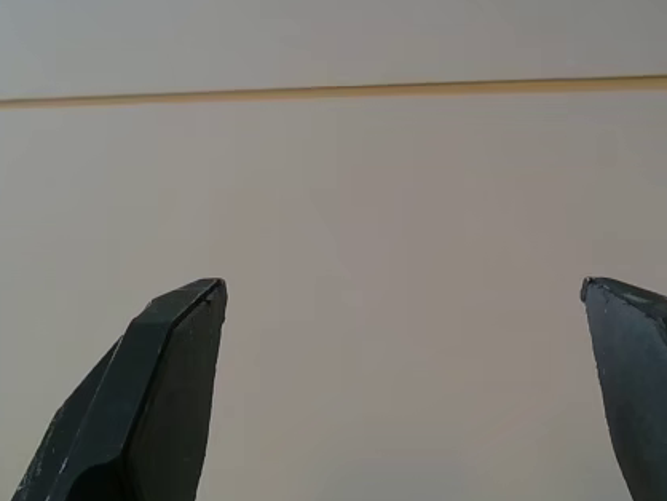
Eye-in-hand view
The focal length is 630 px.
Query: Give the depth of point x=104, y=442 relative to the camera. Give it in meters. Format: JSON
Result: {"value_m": 0.078}
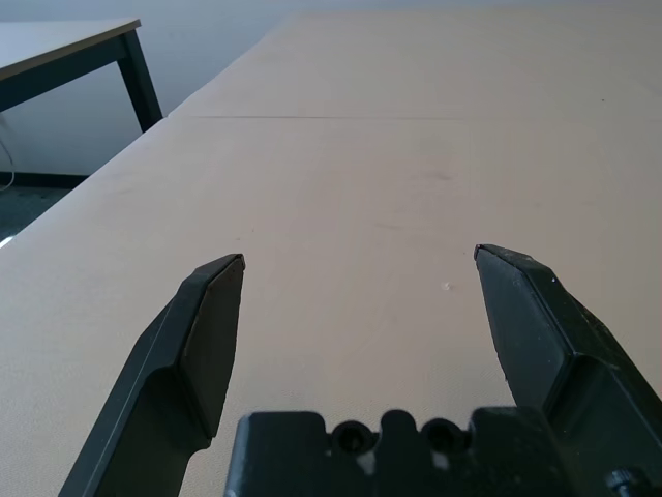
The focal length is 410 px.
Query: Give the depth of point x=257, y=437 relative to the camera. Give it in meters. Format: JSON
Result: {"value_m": 0.061}
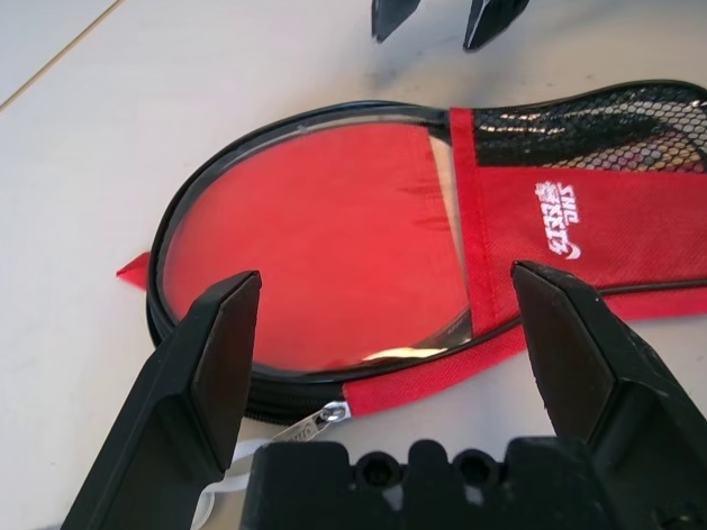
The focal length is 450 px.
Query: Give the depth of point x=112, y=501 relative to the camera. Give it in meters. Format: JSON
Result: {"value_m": 0.060}
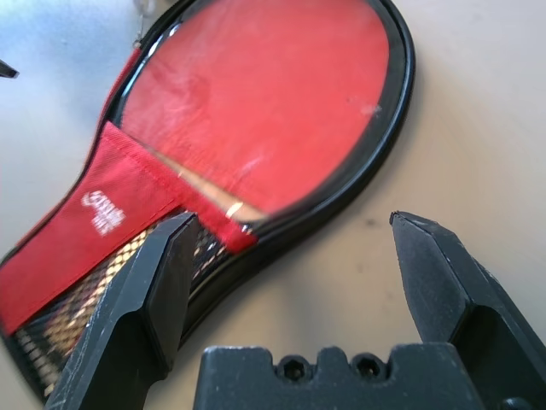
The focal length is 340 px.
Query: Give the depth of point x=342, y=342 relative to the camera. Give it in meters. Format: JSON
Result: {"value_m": 0.159}
